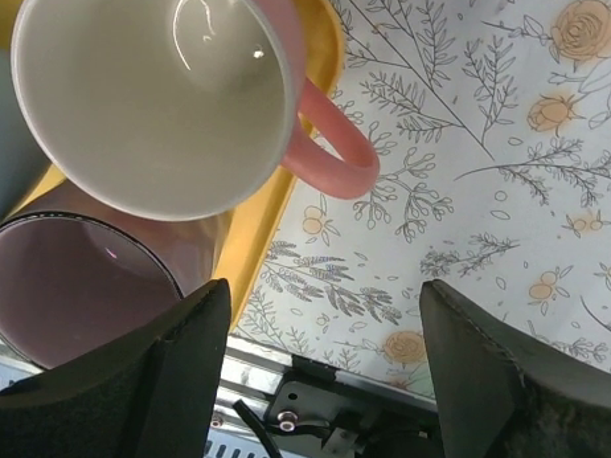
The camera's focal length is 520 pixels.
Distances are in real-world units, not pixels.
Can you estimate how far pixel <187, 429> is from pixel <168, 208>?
8.2 cm
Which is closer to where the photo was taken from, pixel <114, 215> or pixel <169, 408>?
pixel <169, 408>
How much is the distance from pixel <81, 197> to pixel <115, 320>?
8.3 cm
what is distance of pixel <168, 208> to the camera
17.0 cm
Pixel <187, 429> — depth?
10.6 cm
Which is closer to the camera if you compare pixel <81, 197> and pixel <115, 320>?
pixel <81, 197>
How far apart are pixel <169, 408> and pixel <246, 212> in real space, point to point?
19.4 cm
